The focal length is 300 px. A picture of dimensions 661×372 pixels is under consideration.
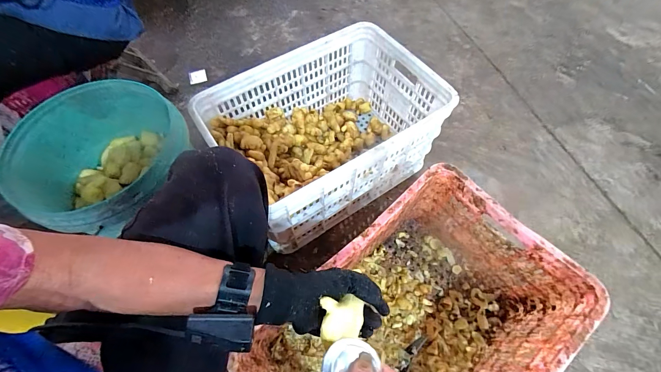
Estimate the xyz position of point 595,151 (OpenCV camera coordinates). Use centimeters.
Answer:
(82.3, -10.6, 92.6)

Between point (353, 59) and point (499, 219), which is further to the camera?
point (353, 59)

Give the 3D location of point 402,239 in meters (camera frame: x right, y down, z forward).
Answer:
(0.189, 0.140, 0.784)

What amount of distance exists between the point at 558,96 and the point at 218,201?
1165mm

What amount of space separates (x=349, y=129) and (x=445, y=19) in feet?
2.448

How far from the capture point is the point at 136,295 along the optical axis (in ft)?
1.011

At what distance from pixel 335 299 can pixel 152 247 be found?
8.64 inches

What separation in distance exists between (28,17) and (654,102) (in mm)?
1771

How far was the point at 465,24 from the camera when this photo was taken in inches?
47.97

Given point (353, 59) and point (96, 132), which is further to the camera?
point (353, 59)

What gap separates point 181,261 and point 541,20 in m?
1.577

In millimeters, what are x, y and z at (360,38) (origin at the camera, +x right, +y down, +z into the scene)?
(81, -396, 799)

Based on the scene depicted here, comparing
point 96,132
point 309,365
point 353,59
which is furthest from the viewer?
point 353,59

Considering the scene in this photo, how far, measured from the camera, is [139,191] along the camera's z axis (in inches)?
20.11

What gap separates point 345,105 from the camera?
0.971m

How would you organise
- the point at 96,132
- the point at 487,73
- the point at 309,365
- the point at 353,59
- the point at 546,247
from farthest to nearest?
the point at 487,73
the point at 353,59
the point at 96,132
the point at 309,365
the point at 546,247

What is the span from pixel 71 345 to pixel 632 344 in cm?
104.5

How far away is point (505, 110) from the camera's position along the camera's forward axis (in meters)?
1.008

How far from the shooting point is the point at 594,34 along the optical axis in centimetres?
118.5

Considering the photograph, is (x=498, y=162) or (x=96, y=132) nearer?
(x=96, y=132)

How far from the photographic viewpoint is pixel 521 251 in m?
0.562

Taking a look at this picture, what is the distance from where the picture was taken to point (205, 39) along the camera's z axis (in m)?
1.204

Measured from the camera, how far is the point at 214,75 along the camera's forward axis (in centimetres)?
107.4
